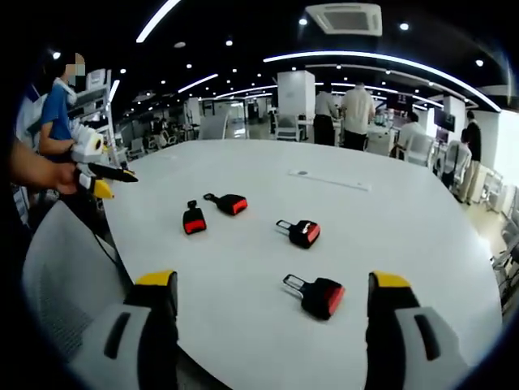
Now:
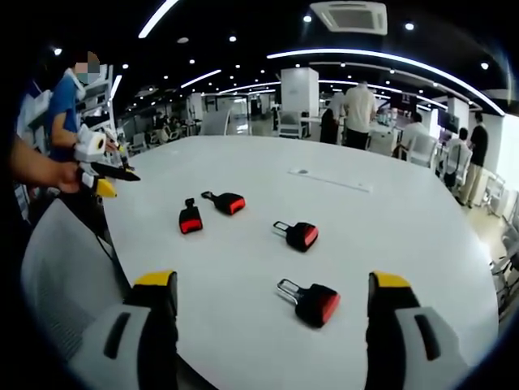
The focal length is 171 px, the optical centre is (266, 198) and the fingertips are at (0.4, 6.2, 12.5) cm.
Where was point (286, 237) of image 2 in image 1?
[289, 235]
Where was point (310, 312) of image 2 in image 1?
[316, 305]
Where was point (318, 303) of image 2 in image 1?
[323, 296]
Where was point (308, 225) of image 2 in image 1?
[310, 223]
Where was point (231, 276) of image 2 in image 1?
[236, 274]
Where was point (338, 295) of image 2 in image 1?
[343, 288]
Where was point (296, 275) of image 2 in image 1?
[300, 271]
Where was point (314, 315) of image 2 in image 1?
[320, 308]
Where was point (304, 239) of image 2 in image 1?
[307, 236]
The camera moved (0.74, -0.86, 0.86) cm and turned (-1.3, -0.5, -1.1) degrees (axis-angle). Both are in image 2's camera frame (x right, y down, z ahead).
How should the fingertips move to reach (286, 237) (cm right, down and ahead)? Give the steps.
Same point in image 1: (289, 235)
Lens distortion: small
Without the rotation = (289, 235) rotated by (1.3, 0.5, 1.1) degrees = (290, 231)
Disparity in y = 231 - 237 = -6 px, too small to triangulate
Depth by eye ≈ 30.6 cm
Right of the camera ≈ 3.7 cm
Down from the camera ≈ 7.1 cm
Offset = (right, down, depth) - fingertips = (3.7, 7.1, 30.6) - (0.4, 6.2, 12.5) = (3.3, 0.9, 18.1) cm
Would the fingertips close on that exact spot? no
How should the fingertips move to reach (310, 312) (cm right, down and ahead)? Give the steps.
Same point in image 1: (316, 305)
Lens distortion: too large to triangulate
Depth by eye ≈ 17.1 cm
Right of the camera ≈ 5.4 cm
Down from the camera ≈ 13.9 cm
Offset = (right, down, depth) - fingertips = (5.4, 13.9, 17.1) - (0.4, 6.2, 12.5) = (5.0, 7.7, 4.6) cm
Would the fingertips close on that exact spot? no
